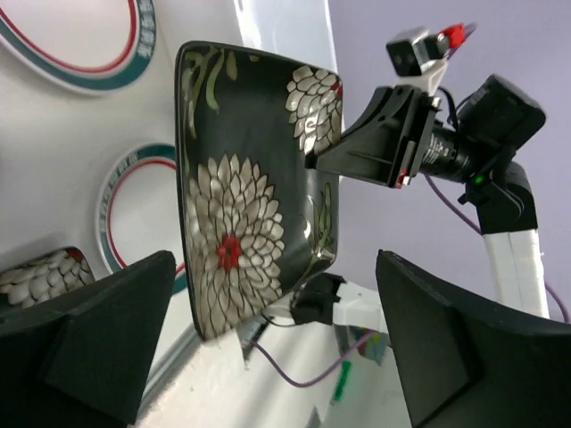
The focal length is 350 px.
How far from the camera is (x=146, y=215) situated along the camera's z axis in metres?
0.441

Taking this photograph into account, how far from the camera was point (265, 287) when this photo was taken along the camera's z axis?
27.1 centimetres

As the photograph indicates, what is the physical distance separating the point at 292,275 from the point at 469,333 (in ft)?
0.735

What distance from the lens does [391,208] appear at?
824 mm

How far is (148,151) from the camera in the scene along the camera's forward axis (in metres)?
0.424

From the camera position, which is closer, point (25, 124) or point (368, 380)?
point (25, 124)

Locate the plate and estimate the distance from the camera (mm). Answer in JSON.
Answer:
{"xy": [250, 187], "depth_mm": 244}

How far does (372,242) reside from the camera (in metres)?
0.888

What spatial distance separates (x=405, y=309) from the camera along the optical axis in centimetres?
11.5

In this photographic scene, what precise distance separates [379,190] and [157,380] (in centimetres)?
59.7

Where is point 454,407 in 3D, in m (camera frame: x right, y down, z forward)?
(0.040, 0.046, 0.083)

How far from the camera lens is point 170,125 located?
0.476m

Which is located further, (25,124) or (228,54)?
(25,124)

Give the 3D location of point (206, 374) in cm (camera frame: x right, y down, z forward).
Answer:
(-12.7, 24.3, 54.1)

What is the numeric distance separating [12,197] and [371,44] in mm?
641

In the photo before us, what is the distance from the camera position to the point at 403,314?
0.117m

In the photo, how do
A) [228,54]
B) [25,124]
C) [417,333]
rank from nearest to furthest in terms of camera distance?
[417,333] → [228,54] → [25,124]

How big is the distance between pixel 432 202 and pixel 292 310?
1.341 feet
